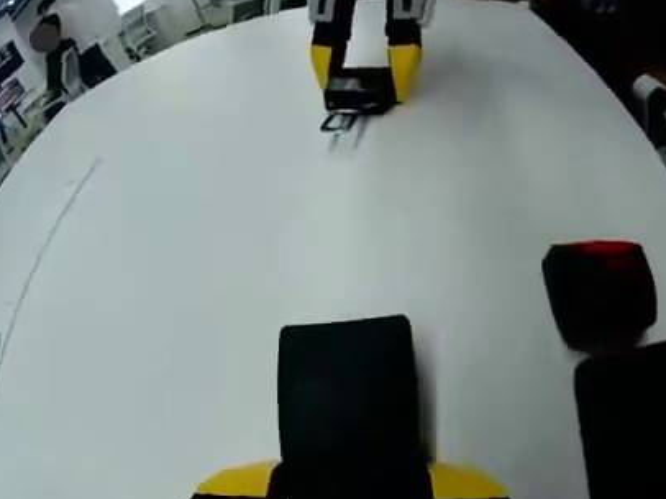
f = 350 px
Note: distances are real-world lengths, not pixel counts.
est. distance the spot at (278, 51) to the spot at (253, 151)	23.2 centimeters.
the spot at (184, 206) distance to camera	23.9 centimeters.
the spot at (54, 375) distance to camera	17.9 centimeters.
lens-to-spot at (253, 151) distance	25.9 centimeters.
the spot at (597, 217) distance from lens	17.0 centimeters.
